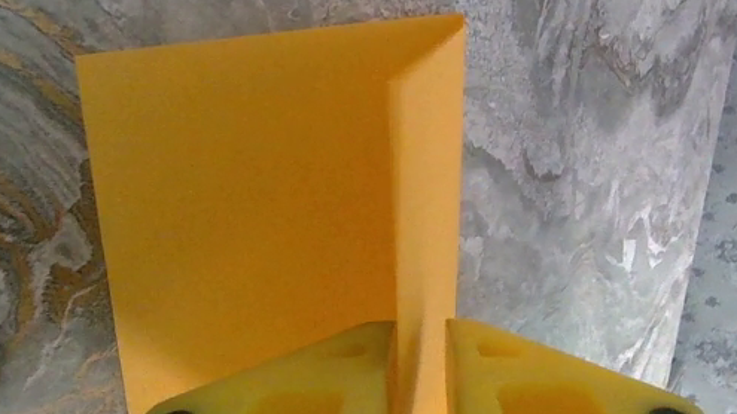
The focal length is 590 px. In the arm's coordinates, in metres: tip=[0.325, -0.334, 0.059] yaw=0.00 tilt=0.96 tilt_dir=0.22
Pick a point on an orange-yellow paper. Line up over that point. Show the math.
Orange-yellow paper: pixel (276, 172)
Spot straight below the gripper: (315, 304)
Error right in the image ≈ -0.003 m
Error up in the image ≈ 0.025 m
Image right, in the arm's axes = (cos(yaw), sin(yaw)) = (cos(0.00), sin(0.00)) = (1.000, 0.000)
Image up, in the arm's axes = (-sin(yaw), cos(yaw)) = (0.000, 1.000)
Move = error right · image right + error up · image up = -0.003 · (1.000, 0.000) + 0.025 · (0.000, 1.000) = (-0.003, 0.025) m
New position = tip + move = (0.325, -0.334) + (-0.003, 0.025) = (0.322, -0.309) m
Length of the move = √((-0.003)² + 0.025²) = 0.025 m
Lined up before the move (within 0.02 m)? 0.025 ≥ 0.02, so no
